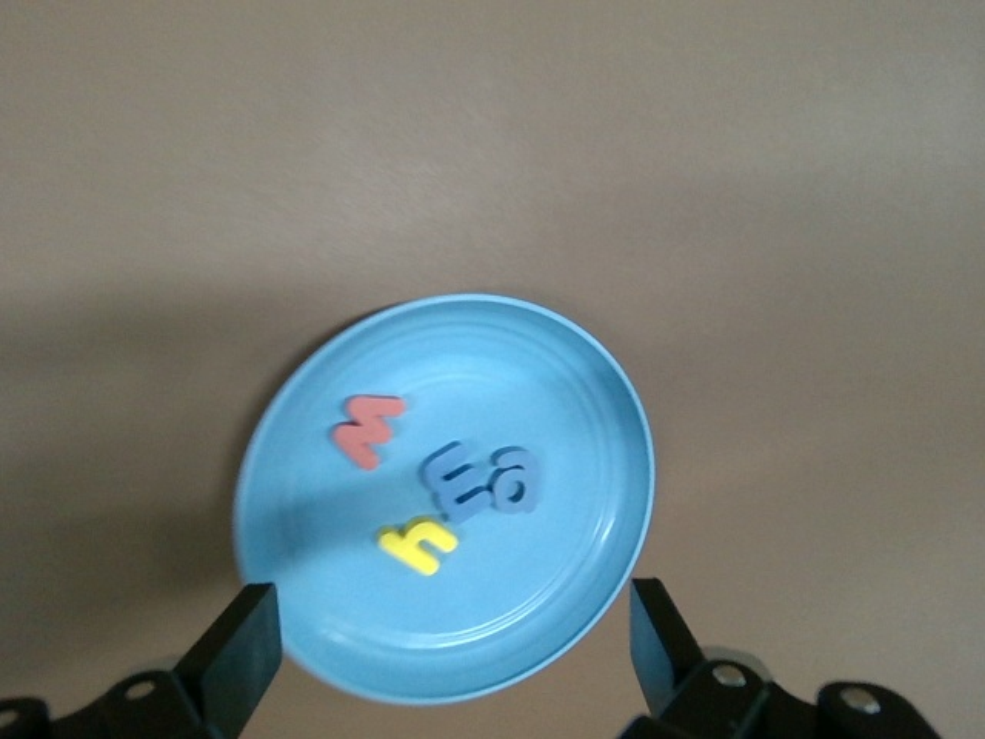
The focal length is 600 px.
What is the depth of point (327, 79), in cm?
24.7
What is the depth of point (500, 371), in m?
0.288
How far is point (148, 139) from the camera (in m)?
0.231
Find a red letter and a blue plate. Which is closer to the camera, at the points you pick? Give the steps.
Red letter: pixel (367, 428), depth: about 26.8 cm
Blue plate: pixel (599, 602), depth: about 30.7 cm
Depths: 26.8 < 30.7
Closer to the camera: red letter
